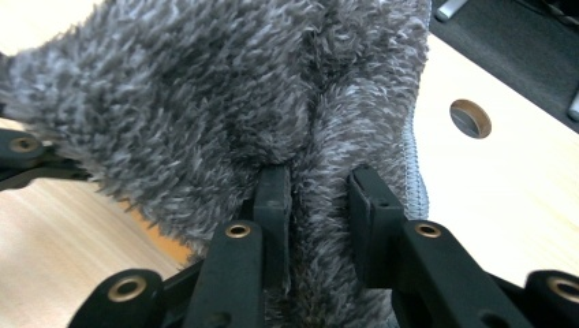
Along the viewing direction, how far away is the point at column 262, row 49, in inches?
3

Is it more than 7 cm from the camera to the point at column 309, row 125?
Yes

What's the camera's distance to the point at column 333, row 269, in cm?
9

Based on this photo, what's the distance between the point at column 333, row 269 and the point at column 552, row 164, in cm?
35

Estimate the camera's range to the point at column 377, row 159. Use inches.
4

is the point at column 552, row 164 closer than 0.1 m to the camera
No

